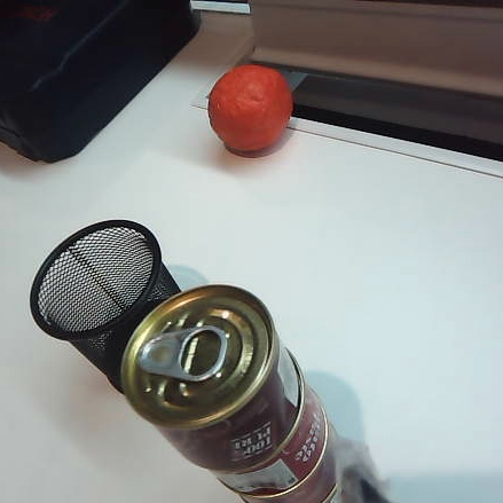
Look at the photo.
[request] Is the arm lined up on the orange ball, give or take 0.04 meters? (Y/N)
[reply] N.
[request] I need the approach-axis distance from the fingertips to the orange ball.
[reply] 0.385 meters.
